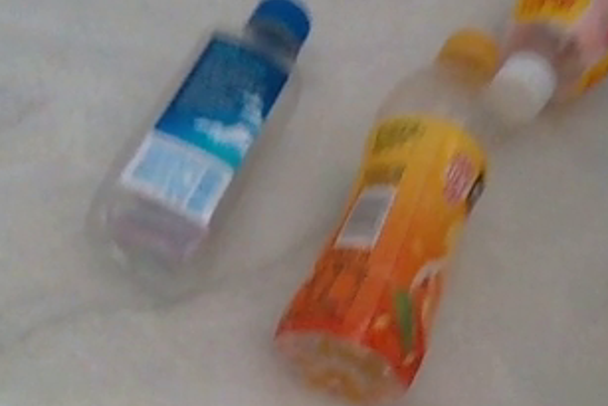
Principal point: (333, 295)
how far is the orange label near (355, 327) from the camera along each axis (x right, y up, z backward)? give three numbers in inches. -> [0.3, -0.5, -12.2]
